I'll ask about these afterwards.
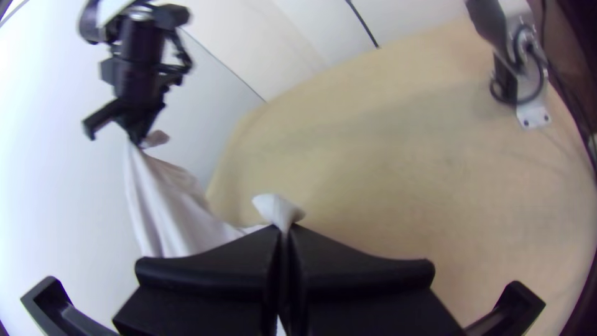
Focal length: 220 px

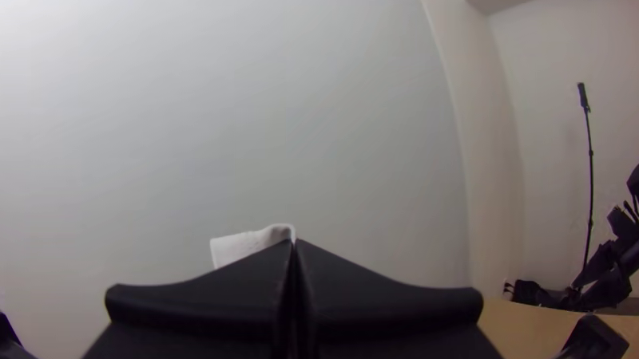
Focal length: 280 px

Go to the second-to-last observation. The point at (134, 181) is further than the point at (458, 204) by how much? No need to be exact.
96 millimeters behind.

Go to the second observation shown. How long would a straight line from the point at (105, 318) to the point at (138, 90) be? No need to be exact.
Looks like 446 millimeters.

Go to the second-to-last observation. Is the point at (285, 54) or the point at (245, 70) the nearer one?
It looks like the point at (245, 70) is nearer.

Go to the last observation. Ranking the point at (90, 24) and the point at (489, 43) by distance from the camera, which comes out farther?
I think the point at (489, 43).

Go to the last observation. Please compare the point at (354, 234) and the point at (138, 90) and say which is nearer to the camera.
Closer: the point at (138, 90)

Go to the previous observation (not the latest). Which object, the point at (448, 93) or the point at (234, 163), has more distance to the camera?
The point at (234, 163) is more distant.

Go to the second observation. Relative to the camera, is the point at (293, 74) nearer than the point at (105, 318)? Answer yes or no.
No.

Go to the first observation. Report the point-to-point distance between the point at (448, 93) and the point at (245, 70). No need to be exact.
Roughly 932 millimeters.

